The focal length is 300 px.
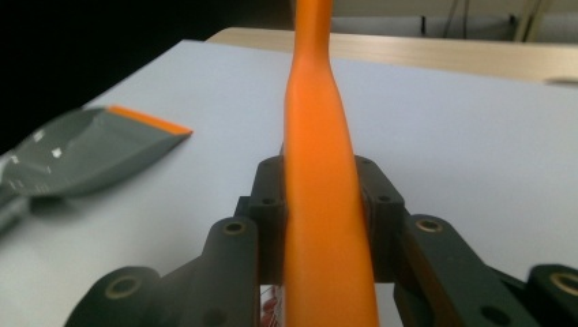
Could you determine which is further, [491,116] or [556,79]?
[556,79]

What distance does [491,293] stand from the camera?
49mm

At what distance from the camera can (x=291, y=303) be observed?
0.222 feet

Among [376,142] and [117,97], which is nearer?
[376,142]

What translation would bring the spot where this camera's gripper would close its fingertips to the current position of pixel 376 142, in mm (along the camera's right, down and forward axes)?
(65, -23, 133)

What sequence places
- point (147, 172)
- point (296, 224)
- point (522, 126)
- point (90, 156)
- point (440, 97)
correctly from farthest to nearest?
1. point (90, 156)
2. point (147, 172)
3. point (440, 97)
4. point (522, 126)
5. point (296, 224)

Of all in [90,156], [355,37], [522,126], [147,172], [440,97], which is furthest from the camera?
[355,37]

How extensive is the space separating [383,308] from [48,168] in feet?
1.219

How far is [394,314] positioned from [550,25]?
1479 millimetres

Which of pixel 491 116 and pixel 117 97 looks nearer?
pixel 491 116

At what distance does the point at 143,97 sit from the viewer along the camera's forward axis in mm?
421

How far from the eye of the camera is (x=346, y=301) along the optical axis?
0.214 ft

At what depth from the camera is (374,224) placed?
7.6cm

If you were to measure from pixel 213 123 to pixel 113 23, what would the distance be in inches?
23.75

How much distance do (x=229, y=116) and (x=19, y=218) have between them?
0.234 meters

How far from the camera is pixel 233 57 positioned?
434 mm

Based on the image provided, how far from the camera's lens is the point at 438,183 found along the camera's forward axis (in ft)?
0.673

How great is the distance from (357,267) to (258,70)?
35.5 cm

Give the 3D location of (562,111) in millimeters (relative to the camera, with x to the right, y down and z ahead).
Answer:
(205, -39, 220)

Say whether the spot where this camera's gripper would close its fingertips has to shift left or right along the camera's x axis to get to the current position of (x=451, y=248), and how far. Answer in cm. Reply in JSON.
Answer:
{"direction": "right", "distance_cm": 2.5}

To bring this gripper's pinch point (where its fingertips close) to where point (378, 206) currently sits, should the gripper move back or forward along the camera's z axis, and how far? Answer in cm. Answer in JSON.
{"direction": "back", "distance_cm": 3.8}

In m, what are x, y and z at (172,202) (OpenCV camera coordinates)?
(-0.101, 0.035, 0.258)

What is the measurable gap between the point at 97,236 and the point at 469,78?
0.361 m

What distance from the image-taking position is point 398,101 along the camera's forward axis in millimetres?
274

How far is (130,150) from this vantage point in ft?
1.073

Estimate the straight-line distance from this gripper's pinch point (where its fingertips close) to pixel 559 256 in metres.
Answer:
0.148

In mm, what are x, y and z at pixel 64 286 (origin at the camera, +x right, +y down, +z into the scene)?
(-171, 95, 224)
